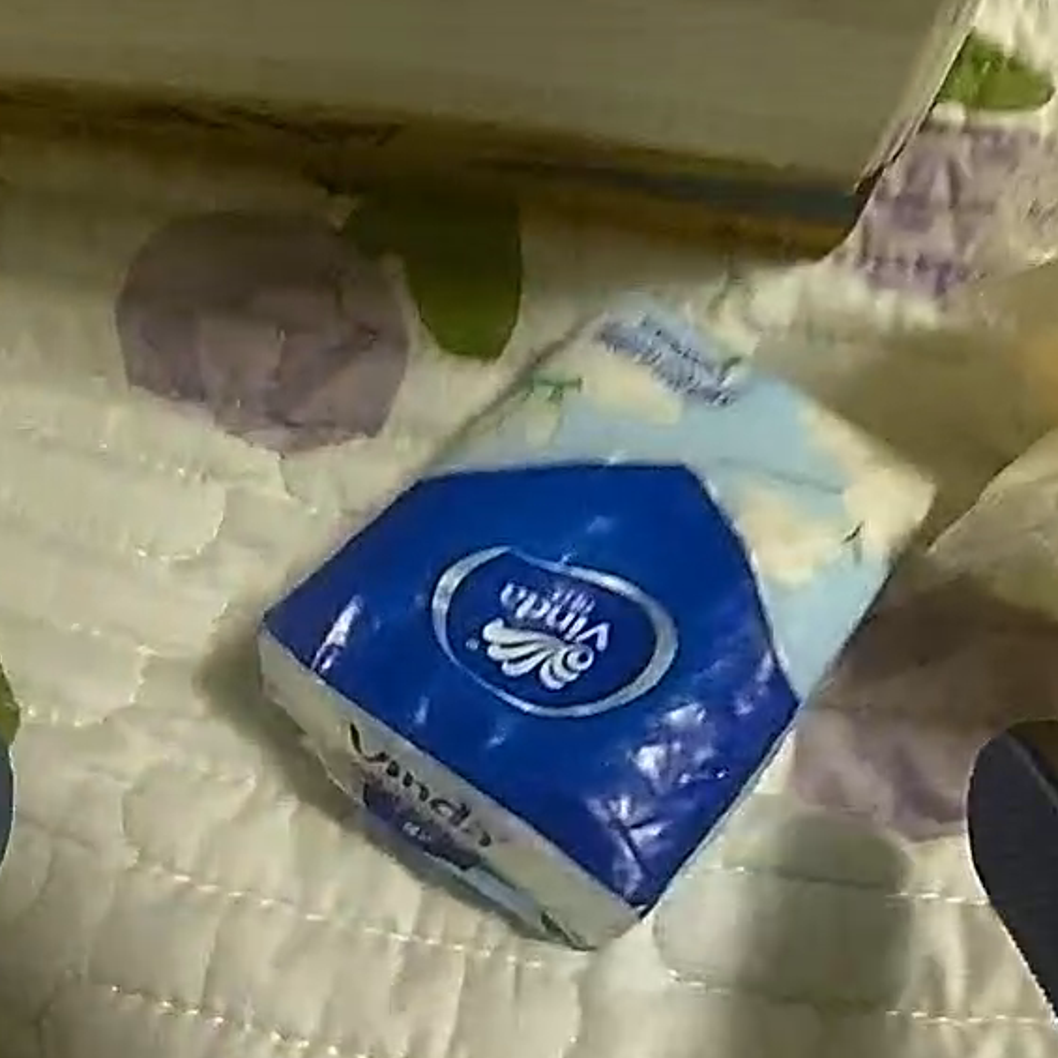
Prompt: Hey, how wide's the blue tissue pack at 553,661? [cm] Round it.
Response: 5 centimetres

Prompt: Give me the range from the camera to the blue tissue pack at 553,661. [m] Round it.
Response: 0.12 metres

